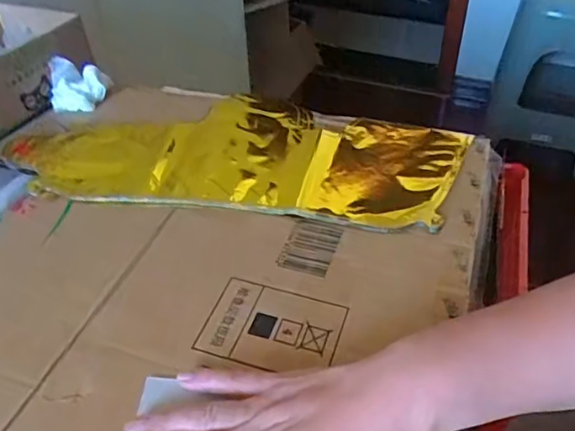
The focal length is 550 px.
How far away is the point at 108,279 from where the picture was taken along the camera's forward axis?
1.354ft

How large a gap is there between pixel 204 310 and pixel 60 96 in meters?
0.342

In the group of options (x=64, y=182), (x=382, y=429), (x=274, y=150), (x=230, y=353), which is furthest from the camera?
(x=274, y=150)

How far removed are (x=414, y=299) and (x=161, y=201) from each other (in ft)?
0.741

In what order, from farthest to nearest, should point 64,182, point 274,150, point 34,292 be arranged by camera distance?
point 274,150, point 64,182, point 34,292

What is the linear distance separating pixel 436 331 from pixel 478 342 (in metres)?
0.023

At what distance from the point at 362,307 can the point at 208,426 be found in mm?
136

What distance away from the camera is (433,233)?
1.458 ft

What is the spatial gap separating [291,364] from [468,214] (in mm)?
208

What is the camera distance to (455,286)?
407 millimetres

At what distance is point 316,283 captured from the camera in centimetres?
40.7

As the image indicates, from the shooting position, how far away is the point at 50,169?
512 mm

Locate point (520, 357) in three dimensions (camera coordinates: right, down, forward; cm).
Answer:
(12.5, 7.6, 28.9)

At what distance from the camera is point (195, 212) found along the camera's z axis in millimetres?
463

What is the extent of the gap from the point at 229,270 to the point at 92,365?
0.113 m

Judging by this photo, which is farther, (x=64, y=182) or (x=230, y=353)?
(x=64, y=182)

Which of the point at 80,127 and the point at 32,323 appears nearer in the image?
the point at 32,323

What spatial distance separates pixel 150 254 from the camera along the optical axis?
42.8cm

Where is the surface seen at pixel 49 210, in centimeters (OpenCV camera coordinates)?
(-20.0, -0.4, 47.6)

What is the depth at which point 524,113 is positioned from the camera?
184.8 centimetres

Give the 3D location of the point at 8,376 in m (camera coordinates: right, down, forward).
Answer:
(-0.174, 0.101, 0.357)

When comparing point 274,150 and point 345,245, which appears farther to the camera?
point 274,150

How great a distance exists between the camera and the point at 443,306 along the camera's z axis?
15.36 inches
